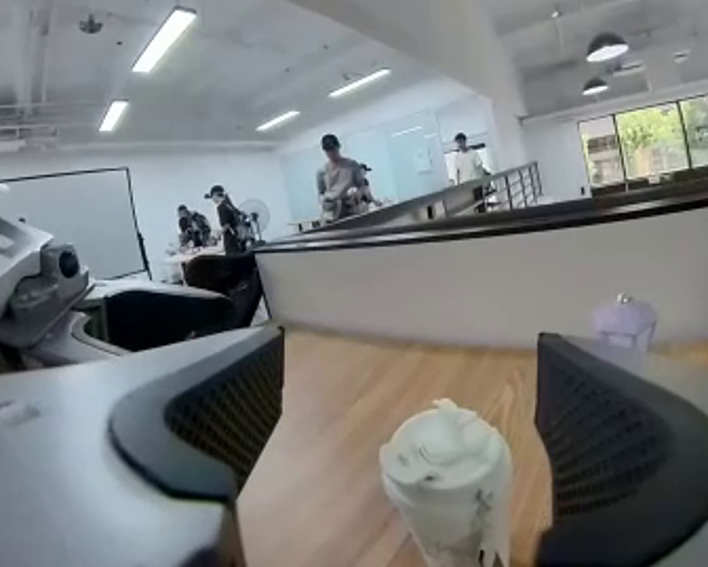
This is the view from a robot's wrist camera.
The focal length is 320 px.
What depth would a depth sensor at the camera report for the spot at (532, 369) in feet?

approx. 1.8 ft

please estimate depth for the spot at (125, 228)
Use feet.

approx. 8.1 ft

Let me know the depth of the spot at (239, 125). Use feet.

approx. 19.8 ft

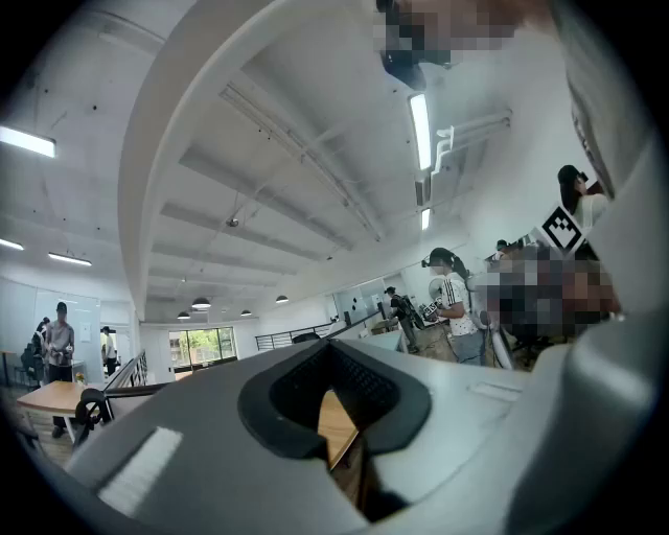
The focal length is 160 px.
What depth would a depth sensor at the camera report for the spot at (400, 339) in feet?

approx. 6.5 ft

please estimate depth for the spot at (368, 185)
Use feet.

approx. 10.2 ft

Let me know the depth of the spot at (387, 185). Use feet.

approx. 10.4 ft

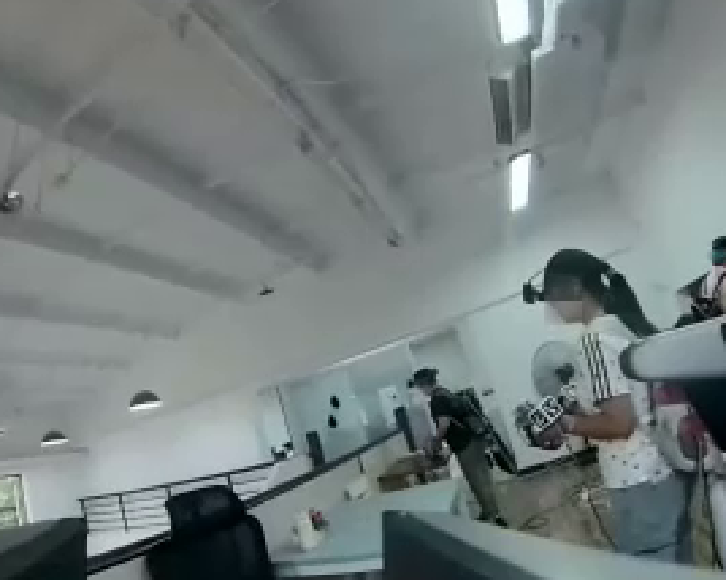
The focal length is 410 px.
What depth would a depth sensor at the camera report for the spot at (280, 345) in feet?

approx. 19.6 ft

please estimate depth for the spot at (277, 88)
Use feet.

approx. 8.4 ft

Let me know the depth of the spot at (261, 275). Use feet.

approx. 20.3 ft

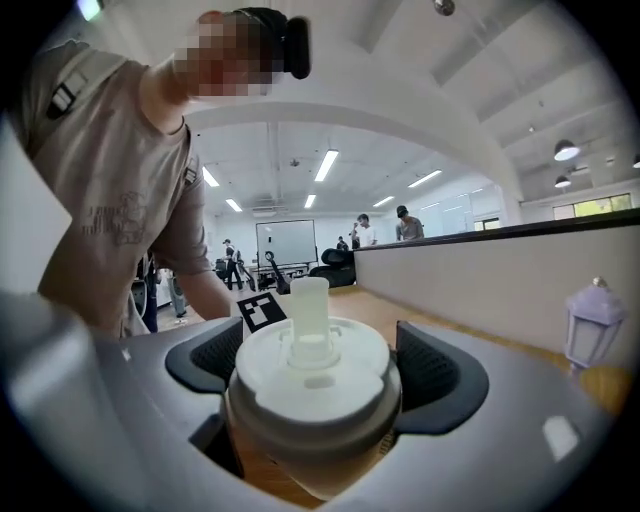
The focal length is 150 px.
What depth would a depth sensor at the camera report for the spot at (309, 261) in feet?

approx. 10.1 ft

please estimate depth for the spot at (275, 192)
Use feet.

approx. 17.6 ft

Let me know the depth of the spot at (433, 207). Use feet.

approx. 14.9 ft

